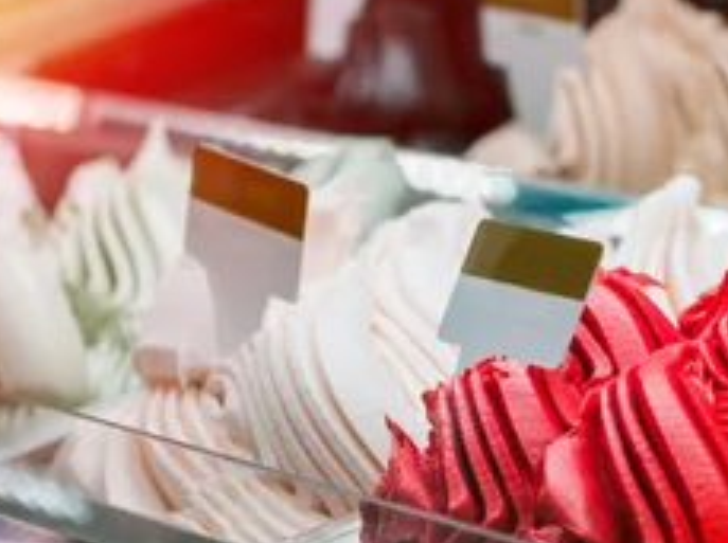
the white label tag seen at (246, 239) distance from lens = 142.5 centimeters.
